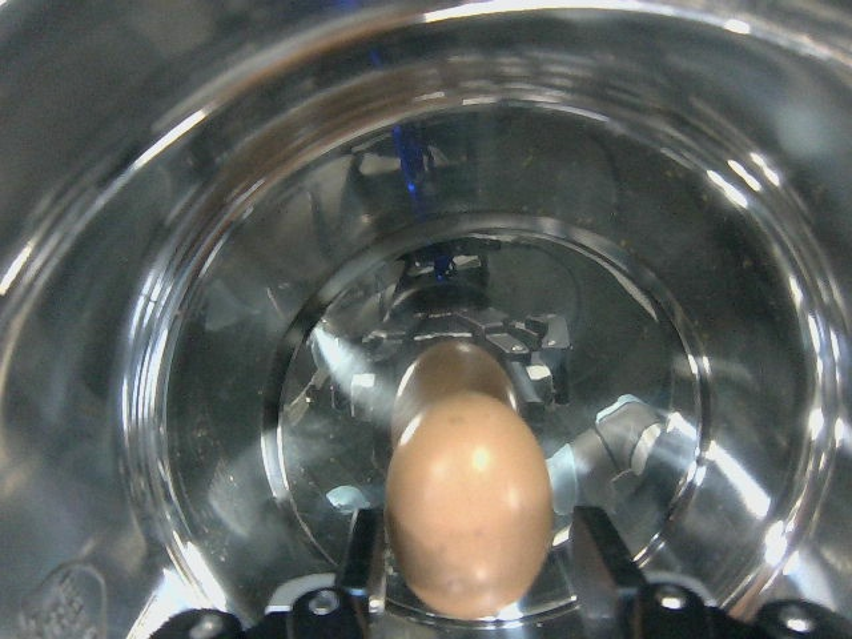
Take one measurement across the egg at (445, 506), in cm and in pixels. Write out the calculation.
Real span ≈ 3.6 cm
Edges: (388, 513), (550, 496)
Span in pixels = √((550 − 388)² + (513 − 496)²) = 163 px
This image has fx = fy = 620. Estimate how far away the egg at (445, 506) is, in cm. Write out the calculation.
Distance = focal length × real span / span in pixels = 620 × 3.6 / 163 = 13.7 cm
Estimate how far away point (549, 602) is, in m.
0.207
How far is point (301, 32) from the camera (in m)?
0.129
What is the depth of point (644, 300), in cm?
18.8
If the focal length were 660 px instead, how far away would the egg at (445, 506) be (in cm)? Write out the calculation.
Distance = focal length × real span / span in pixels = 660 × 3.6 / 163 = 14.6 cm
